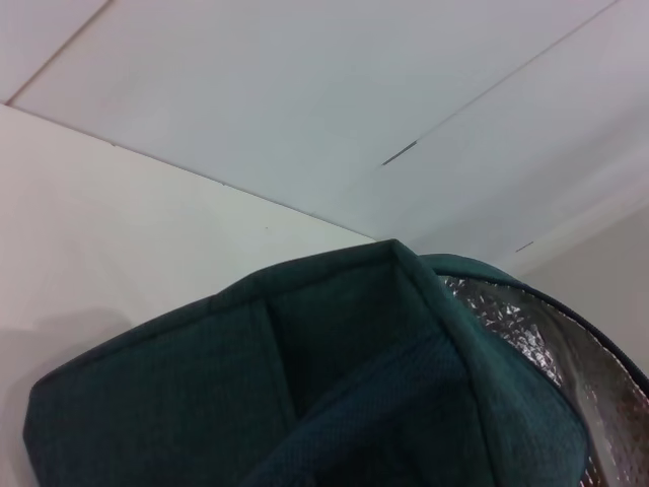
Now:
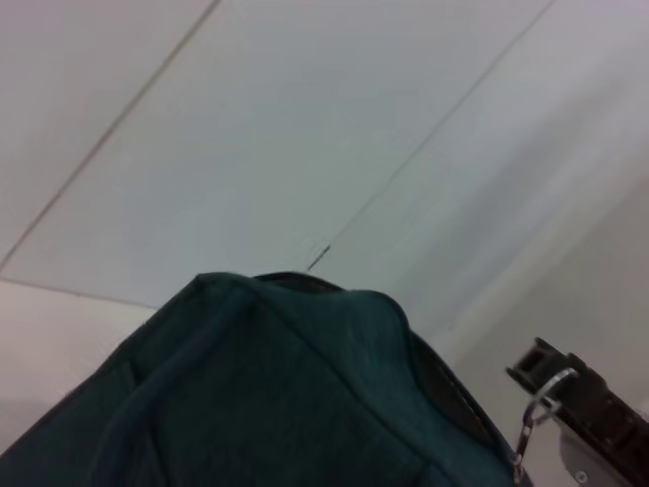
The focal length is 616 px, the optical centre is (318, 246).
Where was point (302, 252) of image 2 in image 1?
[381, 148]
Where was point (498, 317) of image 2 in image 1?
[569, 247]
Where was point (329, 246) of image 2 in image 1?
[414, 142]
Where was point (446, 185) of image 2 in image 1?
[572, 96]
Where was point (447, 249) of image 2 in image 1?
[545, 169]
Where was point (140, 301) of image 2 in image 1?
[184, 165]
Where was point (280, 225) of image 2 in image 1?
[364, 108]
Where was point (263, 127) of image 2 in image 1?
out of view
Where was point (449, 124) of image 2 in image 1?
[605, 20]
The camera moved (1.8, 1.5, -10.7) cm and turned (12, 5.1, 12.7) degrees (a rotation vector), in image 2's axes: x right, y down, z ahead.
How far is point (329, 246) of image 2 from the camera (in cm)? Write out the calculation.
Same point in image 1: (414, 142)
Lens distortion: small
Without the rotation = (414, 142) rotated by (-12, -5.1, -12.7) degrees = (347, 259)
Parallax in x = 347 - 329 = 18 px
Pixels from centre = 347 - 318 = 29 px
Depth = (focal length · move right - pixels from centre · move ahead) / parallax = (616 · 1.8 - 29 · (-10.7)) / 18 = (1108.8 - (-310.3)) / 18 = 1419.1 / 18 = 78.8 cm
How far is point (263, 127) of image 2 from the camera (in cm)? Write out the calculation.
Same point in image 1: out of view, so can't triangulate
Depth ≈ 54.9 cm
